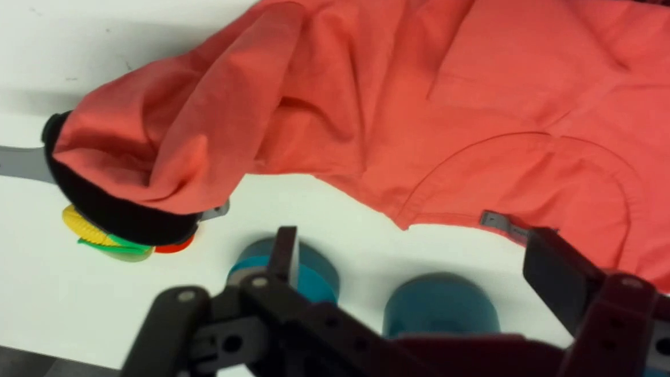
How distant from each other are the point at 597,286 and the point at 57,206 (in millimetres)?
485

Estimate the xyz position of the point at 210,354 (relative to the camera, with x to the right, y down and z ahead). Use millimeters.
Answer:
(-33, 44, 111)

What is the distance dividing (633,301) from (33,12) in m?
0.396

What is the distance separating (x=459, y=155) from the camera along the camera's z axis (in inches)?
12.29

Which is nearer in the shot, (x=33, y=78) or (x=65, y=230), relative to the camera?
(x=33, y=78)

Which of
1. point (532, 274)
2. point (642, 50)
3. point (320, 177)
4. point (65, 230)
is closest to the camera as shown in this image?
point (532, 274)

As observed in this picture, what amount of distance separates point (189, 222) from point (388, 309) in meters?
0.214

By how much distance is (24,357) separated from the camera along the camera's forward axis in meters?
0.867

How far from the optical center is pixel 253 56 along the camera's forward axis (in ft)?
0.834

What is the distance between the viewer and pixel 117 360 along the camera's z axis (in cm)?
62.7

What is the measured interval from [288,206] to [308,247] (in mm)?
52

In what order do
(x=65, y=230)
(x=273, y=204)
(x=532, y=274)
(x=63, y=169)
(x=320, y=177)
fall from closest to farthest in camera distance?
1. (x=532, y=274)
2. (x=63, y=169)
3. (x=320, y=177)
4. (x=273, y=204)
5. (x=65, y=230)

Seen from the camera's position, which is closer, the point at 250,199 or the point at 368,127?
the point at 368,127

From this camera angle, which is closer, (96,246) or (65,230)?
(96,246)

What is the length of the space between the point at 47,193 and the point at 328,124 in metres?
0.322

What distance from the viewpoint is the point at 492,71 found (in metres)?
0.259

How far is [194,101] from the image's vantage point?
0.791 feet

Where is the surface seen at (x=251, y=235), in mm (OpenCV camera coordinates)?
(-82, 46, 413)

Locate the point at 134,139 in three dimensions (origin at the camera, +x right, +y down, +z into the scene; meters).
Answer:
(-0.117, -0.029, 0.244)

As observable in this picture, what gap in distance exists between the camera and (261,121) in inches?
10.34

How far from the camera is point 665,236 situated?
32.4 centimetres

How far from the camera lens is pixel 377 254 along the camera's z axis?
0.401 metres

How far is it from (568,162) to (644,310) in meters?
0.227
